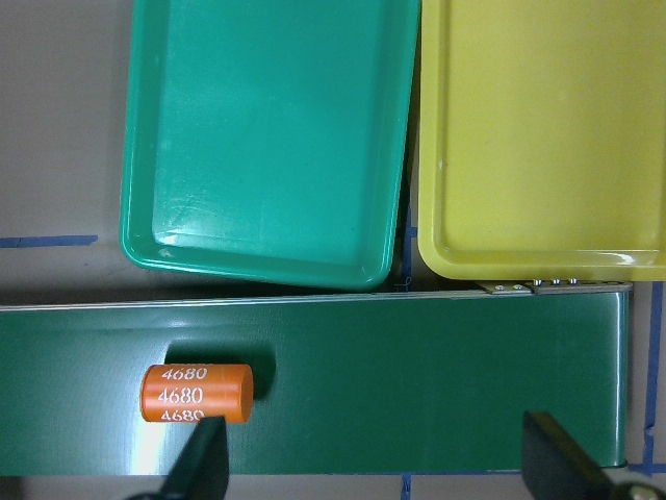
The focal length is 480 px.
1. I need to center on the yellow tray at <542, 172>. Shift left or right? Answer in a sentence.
I'm going with right.
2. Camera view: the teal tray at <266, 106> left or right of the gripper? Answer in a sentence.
The answer is left.
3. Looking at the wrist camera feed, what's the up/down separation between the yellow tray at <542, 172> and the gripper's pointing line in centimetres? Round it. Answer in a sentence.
The yellow tray at <542, 172> is 10 cm up.
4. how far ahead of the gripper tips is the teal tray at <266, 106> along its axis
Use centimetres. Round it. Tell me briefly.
Looks like 31 cm.
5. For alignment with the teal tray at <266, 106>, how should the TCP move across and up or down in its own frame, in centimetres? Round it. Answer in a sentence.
It's 8 cm left and 16 cm up in the gripper's frame.
